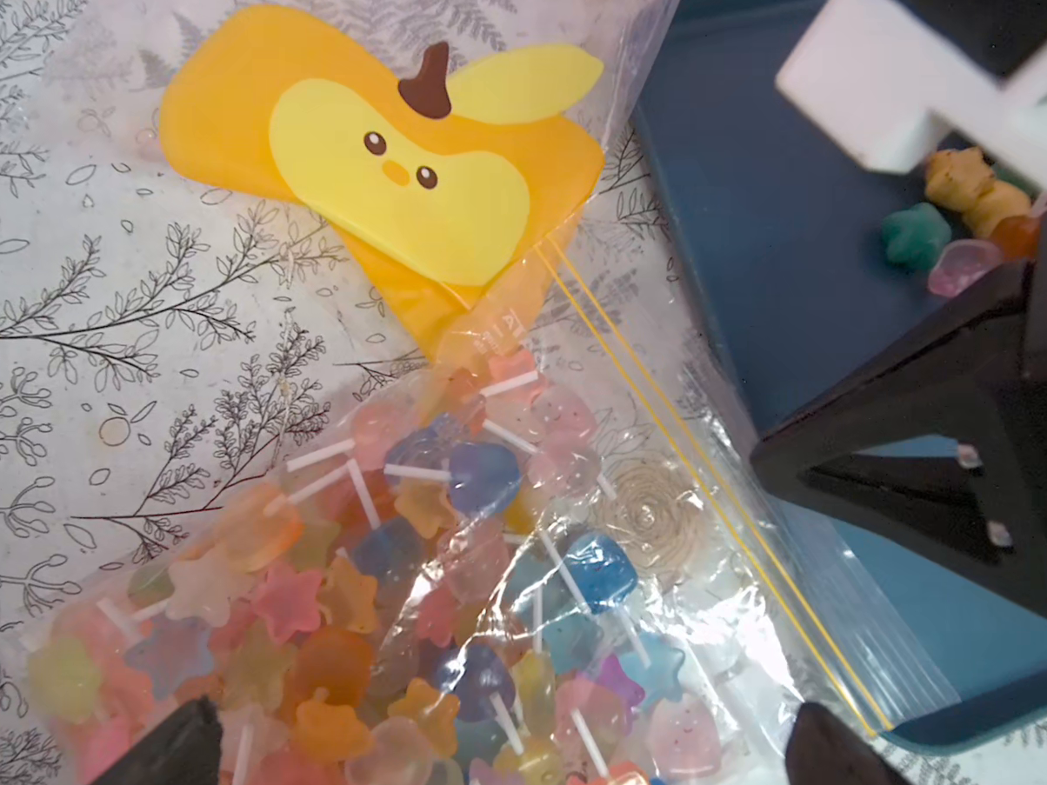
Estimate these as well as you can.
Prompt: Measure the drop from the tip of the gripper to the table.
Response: 3.5 inches.

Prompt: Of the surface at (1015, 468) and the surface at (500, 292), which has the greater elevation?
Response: The surface at (1015, 468).

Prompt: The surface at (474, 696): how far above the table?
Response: 0.6 inches.

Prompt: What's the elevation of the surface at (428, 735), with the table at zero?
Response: 0.8 inches.

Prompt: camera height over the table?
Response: 7.6 inches.

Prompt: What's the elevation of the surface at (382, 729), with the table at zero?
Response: 0.9 inches.

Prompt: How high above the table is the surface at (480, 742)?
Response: 0.6 inches.

